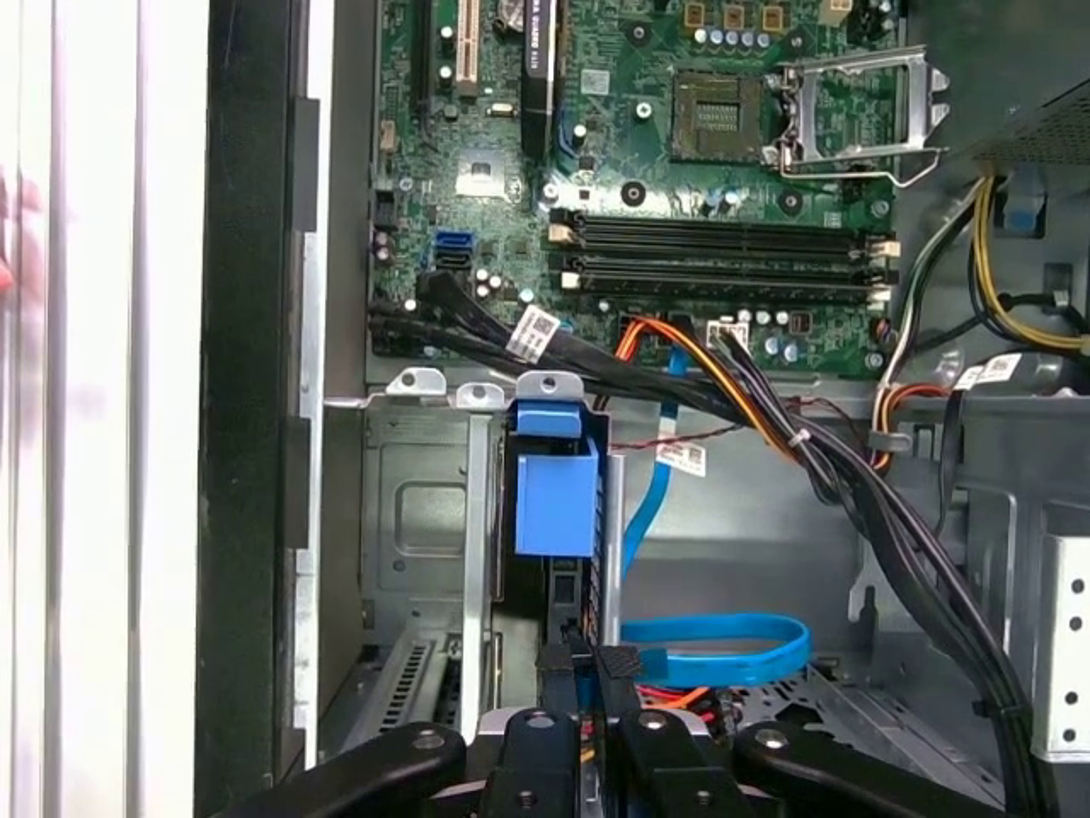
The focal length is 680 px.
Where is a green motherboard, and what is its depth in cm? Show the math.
Location: (659, 128)
Endpoints: (376, 170), (892, 190)
Apparent size = √((892 - 376)² + (190 - 170)²) = 516 px
True size ≈ 24.4 cm
Distance from the camera = focal length × true size / apparent size = 680 × 24.4 / 516 = 32.2 cm
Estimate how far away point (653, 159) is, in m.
0.317
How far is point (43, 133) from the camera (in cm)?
32.5
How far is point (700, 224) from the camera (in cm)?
31.1
